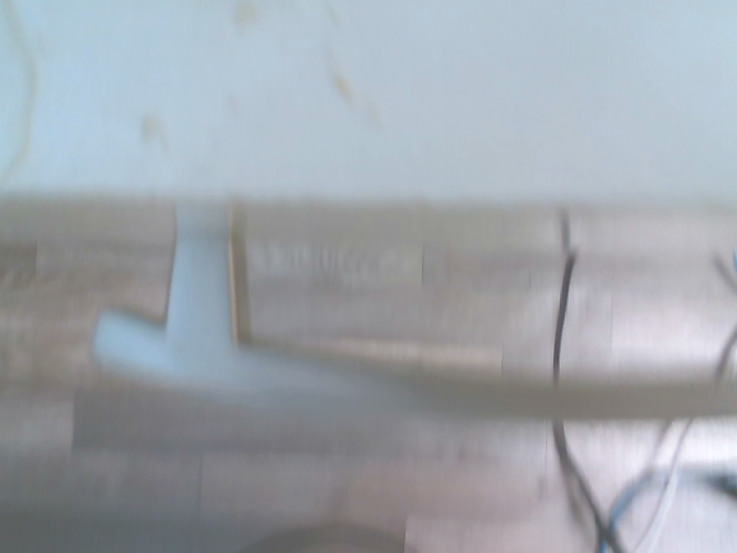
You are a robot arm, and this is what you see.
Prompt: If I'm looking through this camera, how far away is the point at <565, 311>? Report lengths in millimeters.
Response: Roughly 890mm.

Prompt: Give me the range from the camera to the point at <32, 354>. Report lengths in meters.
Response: Estimated at 0.912m.

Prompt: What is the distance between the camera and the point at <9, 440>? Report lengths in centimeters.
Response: The point at <9, 440> sits about 91.6cm away.

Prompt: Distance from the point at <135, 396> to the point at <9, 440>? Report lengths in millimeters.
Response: Approximately 155mm.

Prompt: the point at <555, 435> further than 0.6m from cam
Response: yes

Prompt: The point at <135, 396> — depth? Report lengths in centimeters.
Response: About 90.9cm.

